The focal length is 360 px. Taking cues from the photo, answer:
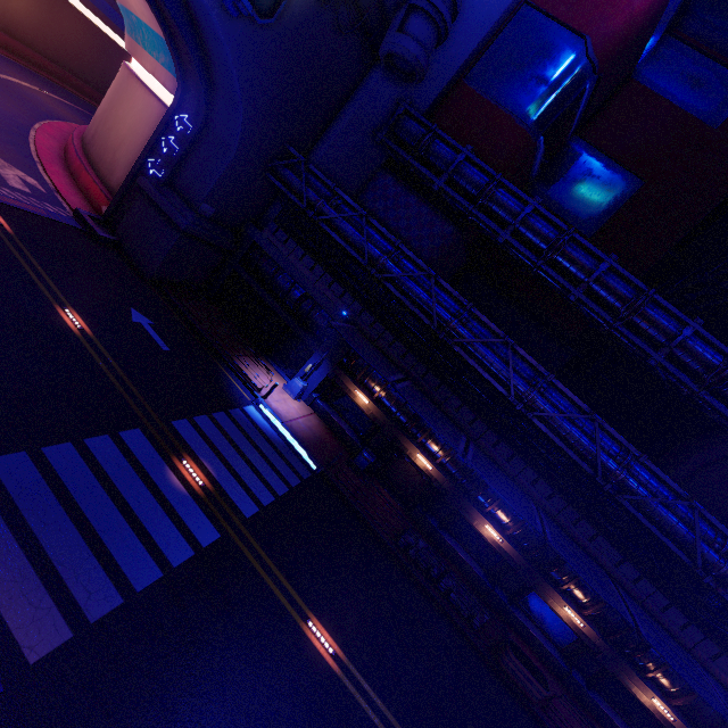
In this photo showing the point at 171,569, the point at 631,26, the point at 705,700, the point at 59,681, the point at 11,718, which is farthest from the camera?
the point at 631,26

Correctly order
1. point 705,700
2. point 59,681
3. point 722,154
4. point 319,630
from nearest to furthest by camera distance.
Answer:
point 59,681 → point 319,630 → point 705,700 → point 722,154

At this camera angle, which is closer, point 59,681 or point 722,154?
point 59,681

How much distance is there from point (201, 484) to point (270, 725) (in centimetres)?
659

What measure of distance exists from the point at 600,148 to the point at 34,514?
3752 centimetres

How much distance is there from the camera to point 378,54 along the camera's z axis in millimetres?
20547

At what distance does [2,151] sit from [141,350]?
644 inches

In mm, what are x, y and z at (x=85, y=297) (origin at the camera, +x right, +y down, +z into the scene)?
(-11909, -2849, 15586)

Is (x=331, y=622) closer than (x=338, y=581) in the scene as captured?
Yes

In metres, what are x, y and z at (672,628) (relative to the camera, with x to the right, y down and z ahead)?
(14.13, 12.10, 16.66)

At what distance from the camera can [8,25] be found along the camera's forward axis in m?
36.2

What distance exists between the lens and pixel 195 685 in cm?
793

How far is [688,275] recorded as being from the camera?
2925cm

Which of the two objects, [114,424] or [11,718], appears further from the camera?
[114,424]

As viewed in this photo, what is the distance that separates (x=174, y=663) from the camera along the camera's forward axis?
7.97 meters

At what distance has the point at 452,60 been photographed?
22.1 metres

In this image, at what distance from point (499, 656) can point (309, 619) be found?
33.4 feet

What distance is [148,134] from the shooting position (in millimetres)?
21828

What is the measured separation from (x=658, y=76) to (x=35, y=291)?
40.7 meters

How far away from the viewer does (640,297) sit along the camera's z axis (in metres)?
18.5

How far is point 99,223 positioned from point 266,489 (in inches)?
751

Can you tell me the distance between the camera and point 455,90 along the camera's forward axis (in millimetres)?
23266

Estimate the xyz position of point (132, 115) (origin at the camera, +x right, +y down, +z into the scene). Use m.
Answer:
(-14.41, -15.47, 22.66)
